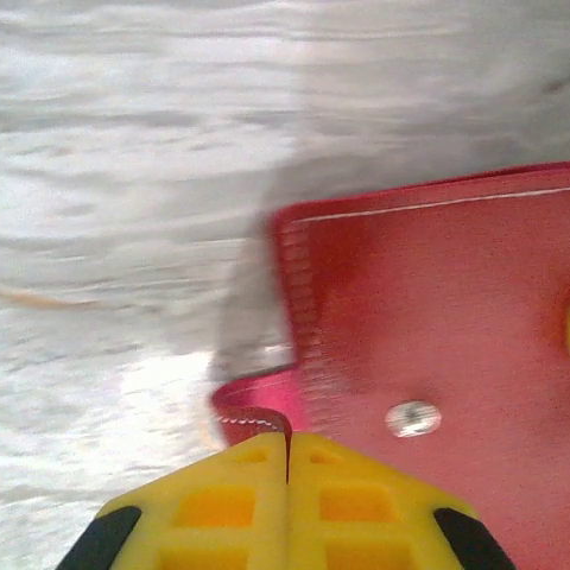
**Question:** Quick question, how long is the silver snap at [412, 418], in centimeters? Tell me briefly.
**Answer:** Roughly 1.3 centimetres.

